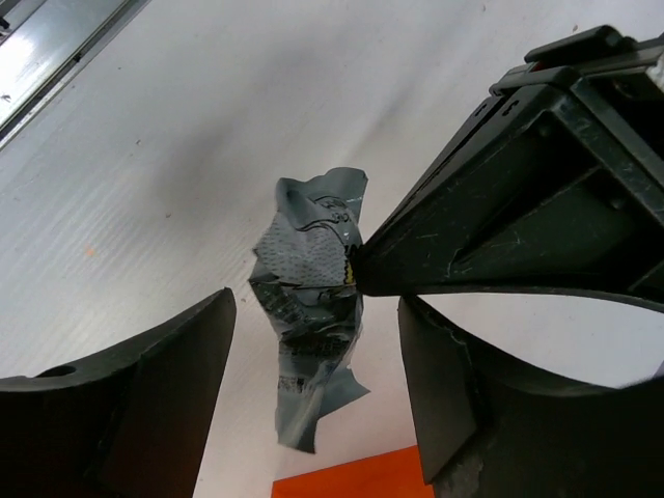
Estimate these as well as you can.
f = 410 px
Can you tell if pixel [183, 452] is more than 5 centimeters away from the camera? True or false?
True.

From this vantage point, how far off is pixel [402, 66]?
25.7 centimeters from the camera.

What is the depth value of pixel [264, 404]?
About 26.6 centimeters.

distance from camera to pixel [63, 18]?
Close to 17.5 centimeters.

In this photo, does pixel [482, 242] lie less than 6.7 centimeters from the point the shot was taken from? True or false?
False.

